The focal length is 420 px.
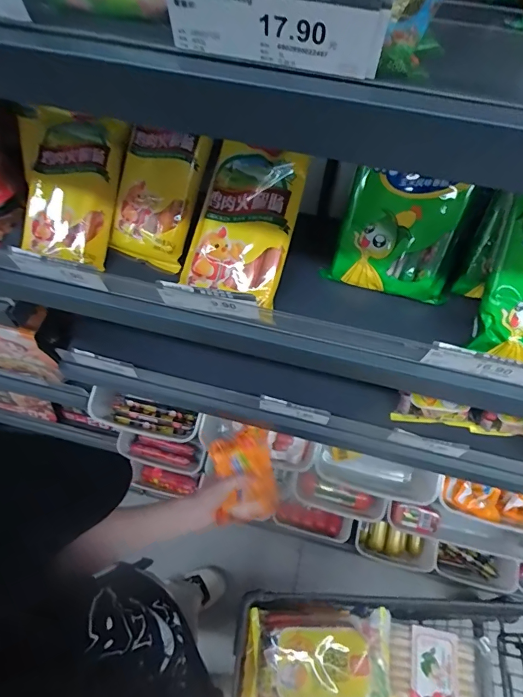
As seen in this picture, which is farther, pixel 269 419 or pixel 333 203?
pixel 269 419

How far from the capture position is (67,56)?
0.717 feet

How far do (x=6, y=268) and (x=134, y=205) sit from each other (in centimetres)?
15.5

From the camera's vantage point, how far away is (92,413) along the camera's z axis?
0.793m

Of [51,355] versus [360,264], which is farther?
[51,355]

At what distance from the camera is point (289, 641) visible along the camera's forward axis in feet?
2.018

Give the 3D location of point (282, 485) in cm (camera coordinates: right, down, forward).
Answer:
(5.2, 33.6, 104.4)

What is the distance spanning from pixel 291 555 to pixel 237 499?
75.7 centimetres

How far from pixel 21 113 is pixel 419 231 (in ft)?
1.366

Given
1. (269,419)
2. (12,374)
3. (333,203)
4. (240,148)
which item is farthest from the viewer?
(12,374)

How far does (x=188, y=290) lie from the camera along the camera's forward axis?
1.318ft

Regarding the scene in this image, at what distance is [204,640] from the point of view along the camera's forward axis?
1.172 m

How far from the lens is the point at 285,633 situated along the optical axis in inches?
24.41

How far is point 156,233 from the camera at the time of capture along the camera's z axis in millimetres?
446

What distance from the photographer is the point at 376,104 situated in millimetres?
218

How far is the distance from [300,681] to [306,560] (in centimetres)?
67.9

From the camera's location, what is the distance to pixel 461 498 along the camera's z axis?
0.724 meters

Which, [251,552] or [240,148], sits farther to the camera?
[251,552]

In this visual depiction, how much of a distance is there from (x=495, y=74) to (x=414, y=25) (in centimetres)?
9.5

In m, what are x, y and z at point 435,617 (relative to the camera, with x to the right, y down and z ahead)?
(0.355, 0.550, 0.872)

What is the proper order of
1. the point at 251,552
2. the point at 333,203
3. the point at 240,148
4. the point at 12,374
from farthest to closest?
the point at 251,552
the point at 12,374
the point at 333,203
the point at 240,148

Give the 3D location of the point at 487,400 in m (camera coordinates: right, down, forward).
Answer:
(0.237, 0.055, 0.447)

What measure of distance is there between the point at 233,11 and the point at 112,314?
1.077ft
